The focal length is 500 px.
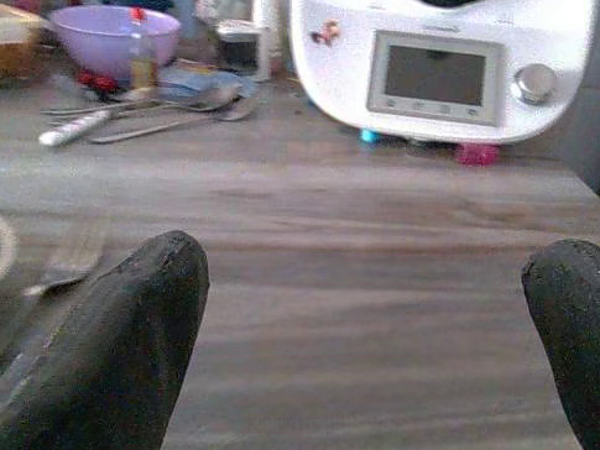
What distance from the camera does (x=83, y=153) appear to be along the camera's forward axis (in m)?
0.402

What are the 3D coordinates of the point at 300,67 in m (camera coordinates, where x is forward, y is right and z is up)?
(0.470, 0.000, 0.149)

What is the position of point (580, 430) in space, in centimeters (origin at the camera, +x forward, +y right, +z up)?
(7.9, 4.6, -3.4)

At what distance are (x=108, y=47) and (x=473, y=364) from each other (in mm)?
495

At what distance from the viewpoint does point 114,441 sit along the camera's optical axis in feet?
0.215

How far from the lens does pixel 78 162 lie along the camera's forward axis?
0.386 m

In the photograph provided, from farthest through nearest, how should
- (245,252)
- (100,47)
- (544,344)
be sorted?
1. (100,47)
2. (245,252)
3. (544,344)

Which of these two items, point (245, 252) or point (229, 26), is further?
point (229, 26)

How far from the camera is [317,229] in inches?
12.55

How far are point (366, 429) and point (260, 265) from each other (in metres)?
0.119

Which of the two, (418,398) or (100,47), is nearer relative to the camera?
(418,398)

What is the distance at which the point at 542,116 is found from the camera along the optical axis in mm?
441

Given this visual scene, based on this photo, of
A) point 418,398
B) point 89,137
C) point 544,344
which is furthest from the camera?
point 89,137

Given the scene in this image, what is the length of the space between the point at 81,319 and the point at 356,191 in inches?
12.56

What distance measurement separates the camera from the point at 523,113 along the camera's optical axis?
443 millimetres

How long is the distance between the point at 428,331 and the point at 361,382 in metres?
0.050

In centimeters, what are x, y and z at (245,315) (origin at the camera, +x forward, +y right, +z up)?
(23.8, -2.6, -4.3)

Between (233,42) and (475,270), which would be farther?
(233,42)

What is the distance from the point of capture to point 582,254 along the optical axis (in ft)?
0.282

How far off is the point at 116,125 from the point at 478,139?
12.95 inches

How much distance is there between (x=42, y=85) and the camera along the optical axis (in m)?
0.547

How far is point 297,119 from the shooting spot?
0.515 meters

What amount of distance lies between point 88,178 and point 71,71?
0.270 metres
